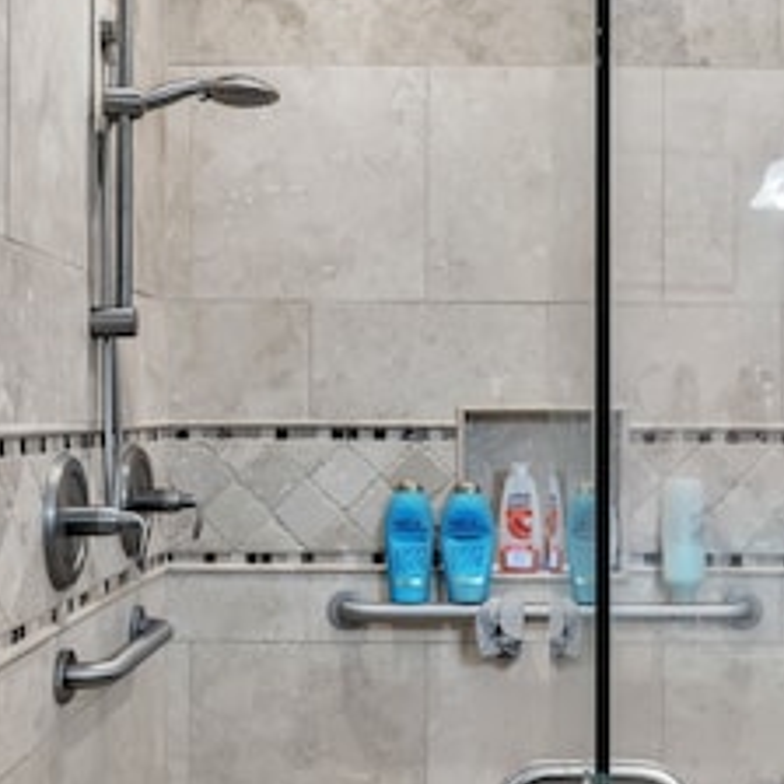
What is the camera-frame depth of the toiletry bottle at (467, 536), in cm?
233.8
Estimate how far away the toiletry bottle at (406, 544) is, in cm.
234.7
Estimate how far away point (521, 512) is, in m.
2.361
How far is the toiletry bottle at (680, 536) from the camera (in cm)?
180.9
